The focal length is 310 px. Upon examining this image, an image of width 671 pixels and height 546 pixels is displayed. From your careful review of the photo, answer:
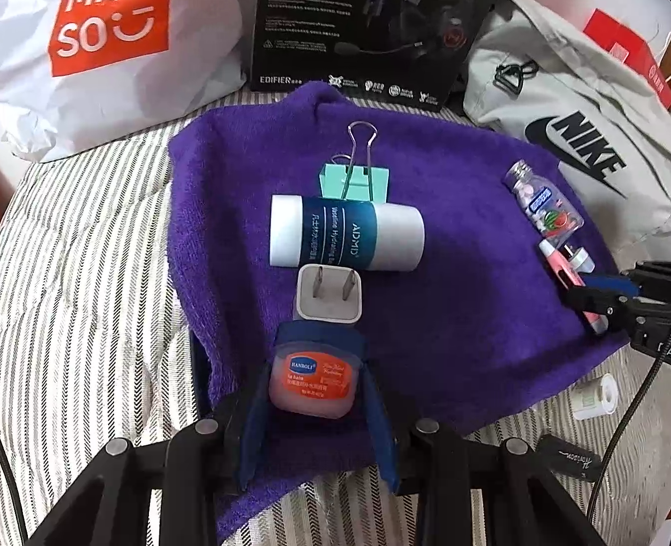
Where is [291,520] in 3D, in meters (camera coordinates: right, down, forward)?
(-0.018, 0.110, 0.103)

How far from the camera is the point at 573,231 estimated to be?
0.661 ft

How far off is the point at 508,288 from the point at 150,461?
0.709ft

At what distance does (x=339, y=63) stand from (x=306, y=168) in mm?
136

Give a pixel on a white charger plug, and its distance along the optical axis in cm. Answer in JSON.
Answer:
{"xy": [330, 296], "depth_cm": 12.6}

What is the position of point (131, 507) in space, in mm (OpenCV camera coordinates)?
(-47, 55, 43)

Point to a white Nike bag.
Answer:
[584, 124]

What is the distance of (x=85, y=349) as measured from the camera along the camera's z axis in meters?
0.118

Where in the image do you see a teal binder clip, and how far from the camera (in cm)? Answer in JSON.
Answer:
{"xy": [355, 179], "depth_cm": 18.2}

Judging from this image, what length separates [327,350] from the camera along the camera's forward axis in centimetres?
10.9

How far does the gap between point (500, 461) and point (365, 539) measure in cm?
9.1

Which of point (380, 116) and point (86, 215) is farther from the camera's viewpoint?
point (380, 116)

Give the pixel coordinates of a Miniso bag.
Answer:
[111, 34]

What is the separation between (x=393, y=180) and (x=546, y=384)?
175 millimetres

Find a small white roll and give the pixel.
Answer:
[597,396]

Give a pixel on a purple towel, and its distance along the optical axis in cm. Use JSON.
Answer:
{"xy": [445, 254], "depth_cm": 18.7}

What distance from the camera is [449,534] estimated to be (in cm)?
4.0

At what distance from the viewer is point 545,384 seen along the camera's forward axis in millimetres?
152

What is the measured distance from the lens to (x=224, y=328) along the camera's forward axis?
0.113 metres

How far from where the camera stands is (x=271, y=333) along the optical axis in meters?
0.140

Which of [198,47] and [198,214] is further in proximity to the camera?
[198,47]

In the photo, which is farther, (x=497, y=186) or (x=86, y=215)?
(x=497, y=186)

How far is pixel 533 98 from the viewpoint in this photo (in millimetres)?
237
